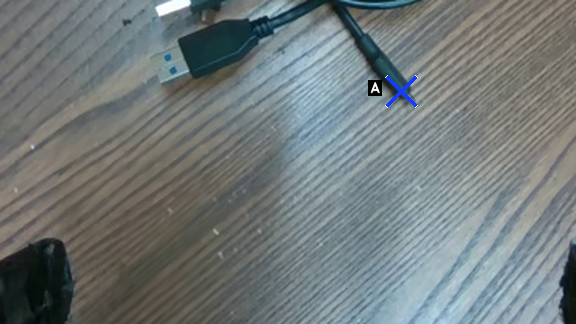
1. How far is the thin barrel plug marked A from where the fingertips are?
~152 mm.
